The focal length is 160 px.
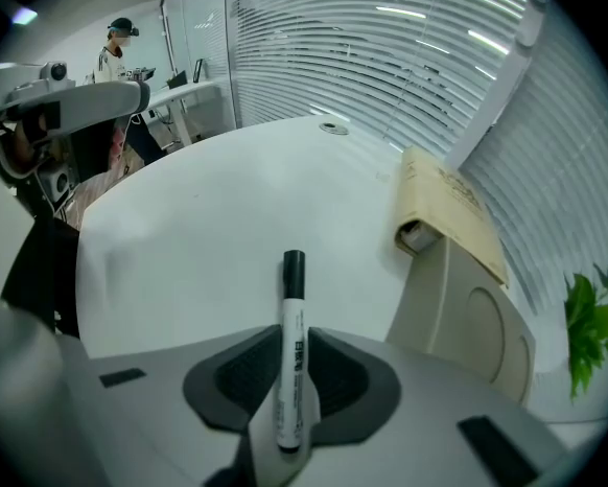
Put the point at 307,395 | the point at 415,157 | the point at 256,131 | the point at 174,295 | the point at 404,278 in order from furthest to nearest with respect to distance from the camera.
1. the point at 256,131
2. the point at 415,157
3. the point at 404,278
4. the point at 174,295
5. the point at 307,395

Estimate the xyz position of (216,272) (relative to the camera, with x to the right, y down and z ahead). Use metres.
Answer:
(-0.075, 0.024, 0.123)

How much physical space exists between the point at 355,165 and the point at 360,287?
19.7 centimetres

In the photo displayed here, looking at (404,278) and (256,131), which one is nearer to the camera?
(404,278)

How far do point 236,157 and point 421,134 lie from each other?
373 mm

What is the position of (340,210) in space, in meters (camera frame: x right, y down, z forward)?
(0.041, -0.038, 0.177)

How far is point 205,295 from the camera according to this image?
0.112 meters

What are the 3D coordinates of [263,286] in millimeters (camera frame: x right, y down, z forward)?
(-33, 35, 123)

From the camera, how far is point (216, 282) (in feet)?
0.389

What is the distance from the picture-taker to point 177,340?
90 mm

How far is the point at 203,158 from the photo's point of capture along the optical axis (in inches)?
8.10

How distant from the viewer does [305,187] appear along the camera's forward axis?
19.0 centimetres

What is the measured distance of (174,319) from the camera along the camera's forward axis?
0.097 meters

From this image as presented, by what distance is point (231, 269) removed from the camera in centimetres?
12.7

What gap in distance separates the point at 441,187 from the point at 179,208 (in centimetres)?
32.5

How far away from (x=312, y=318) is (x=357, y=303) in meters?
0.041

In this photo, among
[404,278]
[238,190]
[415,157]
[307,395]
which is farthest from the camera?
[415,157]

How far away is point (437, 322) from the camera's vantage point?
7.6 centimetres

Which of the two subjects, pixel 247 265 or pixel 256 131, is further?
pixel 256 131

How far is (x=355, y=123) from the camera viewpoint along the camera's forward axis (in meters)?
0.355

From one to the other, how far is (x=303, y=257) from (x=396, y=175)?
9.36 inches

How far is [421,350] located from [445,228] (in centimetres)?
11.3

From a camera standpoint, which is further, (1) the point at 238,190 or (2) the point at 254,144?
(2) the point at 254,144
